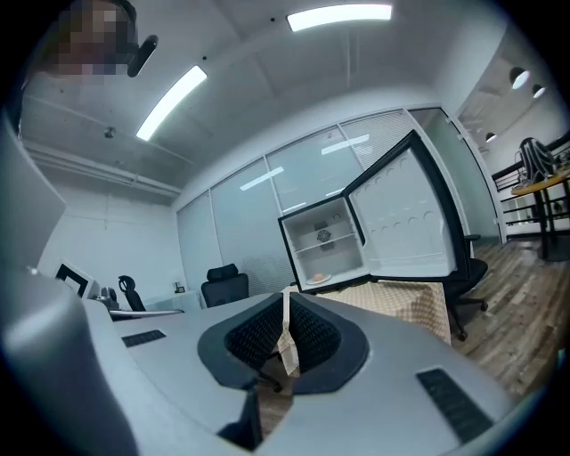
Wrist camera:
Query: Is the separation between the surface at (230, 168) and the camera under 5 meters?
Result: Yes.
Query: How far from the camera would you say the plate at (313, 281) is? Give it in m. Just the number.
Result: 0.74
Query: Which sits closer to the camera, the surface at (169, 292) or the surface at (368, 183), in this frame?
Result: surface at (368, 183)
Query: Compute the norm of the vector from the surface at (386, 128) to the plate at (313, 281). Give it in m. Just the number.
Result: 2.02
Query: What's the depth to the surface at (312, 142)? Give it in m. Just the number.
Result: 1.57
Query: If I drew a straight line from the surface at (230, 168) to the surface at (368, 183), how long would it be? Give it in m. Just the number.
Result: 2.06
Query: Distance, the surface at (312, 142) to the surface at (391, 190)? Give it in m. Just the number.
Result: 1.53
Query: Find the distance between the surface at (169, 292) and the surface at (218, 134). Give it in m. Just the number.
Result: 3.15
